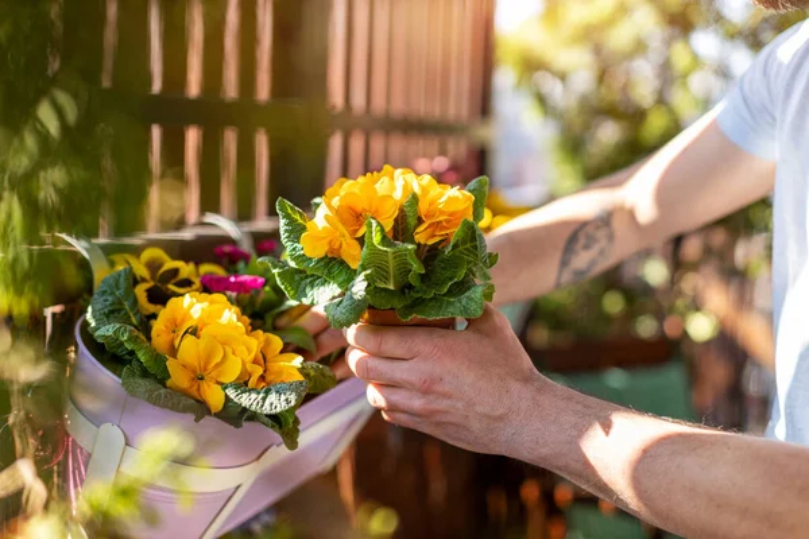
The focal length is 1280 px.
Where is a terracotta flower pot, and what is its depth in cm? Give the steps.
Pixel: (397, 321)
Endpoints: (363, 315), (456, 325)
Apparent span = sqrt((456 - 363)^2 + (325 - 315)^2) = 94 px
Real span ≈ 8.2 cm
Depth = focal length * real span / apparent span = 1280 * 8.2 / 94 = 111.7 cm
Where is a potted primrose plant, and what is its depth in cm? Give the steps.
Pixel: (390, 249)
Endpoints: (263, 260), (495, 255)
Apparent span = sqrt((495 - 263)^2 + (260 - 255)^2) = 232 px
Real span ≈ 19.5 cm
Depth = focal length * real span / apparent span = 1280 * 19.5 / 232 = 107.6 cm
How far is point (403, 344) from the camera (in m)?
1.114
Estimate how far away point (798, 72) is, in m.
1.475
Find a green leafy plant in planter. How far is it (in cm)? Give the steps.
Pixel: (204, 342)
Endpoints: (99, 289), (322, 391)
Apparent span = sqrt((322 - 99)^2 + (391 - 289)^2) = 245 px
Real span ≈ 21.1 cm
Depth = focal length * real span / apparent span = 1280 * 21.1 / 245 = 110.2 cm
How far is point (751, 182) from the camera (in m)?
1.646
